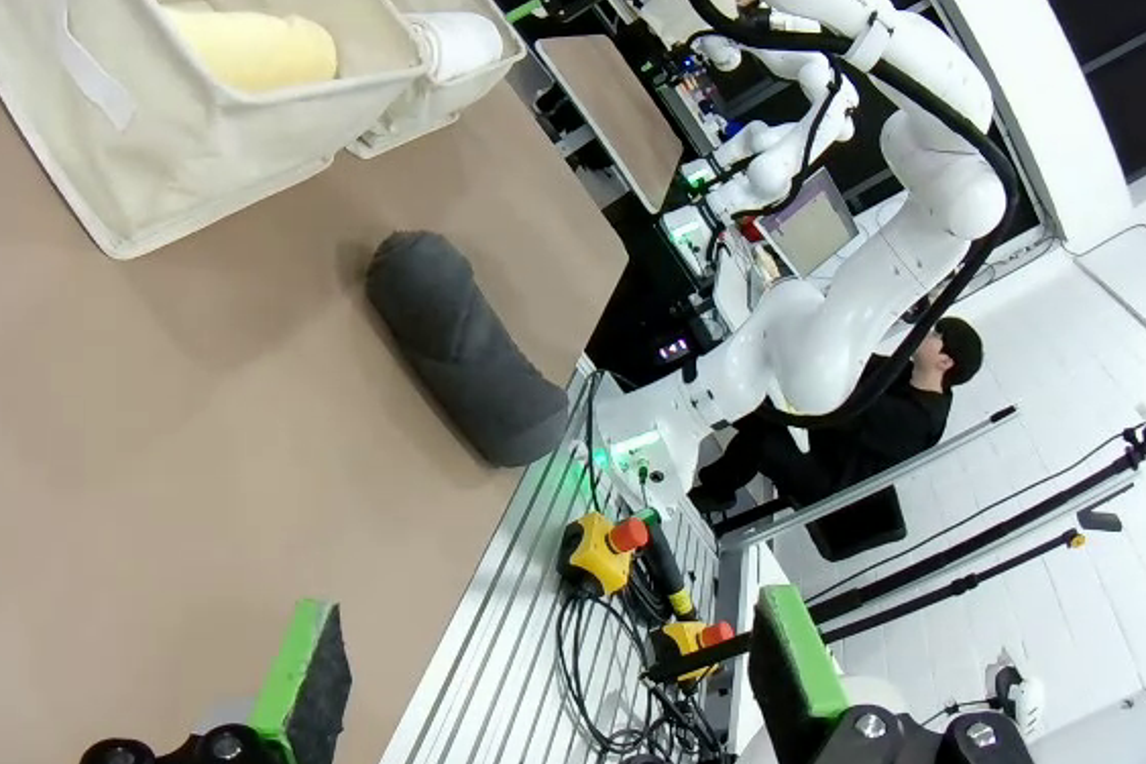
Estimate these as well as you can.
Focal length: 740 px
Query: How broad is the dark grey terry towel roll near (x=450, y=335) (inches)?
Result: About 3.0 inches.
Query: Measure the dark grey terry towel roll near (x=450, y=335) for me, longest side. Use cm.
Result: About 20.8 centimeters.
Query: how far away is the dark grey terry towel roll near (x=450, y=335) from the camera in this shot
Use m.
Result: About 0.551 meters.
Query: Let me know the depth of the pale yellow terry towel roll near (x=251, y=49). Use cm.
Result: About 45.8 centimeters.
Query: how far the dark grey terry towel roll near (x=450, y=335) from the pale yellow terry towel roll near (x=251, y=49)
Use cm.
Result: About 26.1 centimeters.
